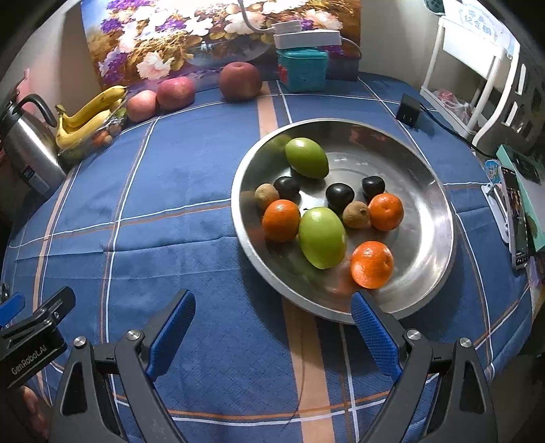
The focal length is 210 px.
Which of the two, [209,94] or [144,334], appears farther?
[209,94]

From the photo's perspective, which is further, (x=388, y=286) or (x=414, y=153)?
(x=414, y=153)

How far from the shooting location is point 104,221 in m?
0.221

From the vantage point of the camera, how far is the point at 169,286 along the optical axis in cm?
18.1

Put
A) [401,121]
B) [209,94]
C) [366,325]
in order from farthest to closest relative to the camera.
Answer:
[209,94]
[401,121]
[366,325]

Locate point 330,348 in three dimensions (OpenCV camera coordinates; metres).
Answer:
(0.049, 0.095, 0.151)

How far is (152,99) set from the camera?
0.299 metres

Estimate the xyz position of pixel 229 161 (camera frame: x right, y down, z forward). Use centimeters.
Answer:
(-5.2, -9.2, 24.6)

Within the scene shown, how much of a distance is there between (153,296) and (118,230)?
4.24 inches

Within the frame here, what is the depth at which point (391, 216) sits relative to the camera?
17.1 cm

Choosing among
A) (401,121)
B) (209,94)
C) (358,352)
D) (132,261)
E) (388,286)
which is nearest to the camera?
(358,352)

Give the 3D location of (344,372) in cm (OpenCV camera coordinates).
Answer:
(6.1, 11.6, 14.0)

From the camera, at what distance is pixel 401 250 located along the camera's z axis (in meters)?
0.183

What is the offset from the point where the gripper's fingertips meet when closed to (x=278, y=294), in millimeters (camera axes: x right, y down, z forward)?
(5, 15, 45)

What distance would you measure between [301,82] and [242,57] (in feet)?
0.462

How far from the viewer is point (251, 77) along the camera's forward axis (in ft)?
0.912

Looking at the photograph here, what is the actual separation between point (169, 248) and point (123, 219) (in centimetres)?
9.3

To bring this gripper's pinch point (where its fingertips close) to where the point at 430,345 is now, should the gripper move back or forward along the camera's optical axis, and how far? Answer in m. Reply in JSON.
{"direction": "back", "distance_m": 0.073}

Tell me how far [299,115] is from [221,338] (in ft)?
1.026

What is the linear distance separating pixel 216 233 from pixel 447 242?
237mm

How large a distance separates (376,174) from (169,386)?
322mm

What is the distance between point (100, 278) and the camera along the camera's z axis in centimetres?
18.5

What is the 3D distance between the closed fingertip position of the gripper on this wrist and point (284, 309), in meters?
0.049

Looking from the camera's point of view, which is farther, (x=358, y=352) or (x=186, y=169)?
(x=186, y=169)

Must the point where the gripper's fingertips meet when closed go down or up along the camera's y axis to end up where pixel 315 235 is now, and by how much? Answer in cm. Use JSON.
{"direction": "up", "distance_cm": 3.5}

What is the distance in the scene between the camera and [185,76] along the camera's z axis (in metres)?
0.321

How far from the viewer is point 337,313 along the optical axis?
0.134m
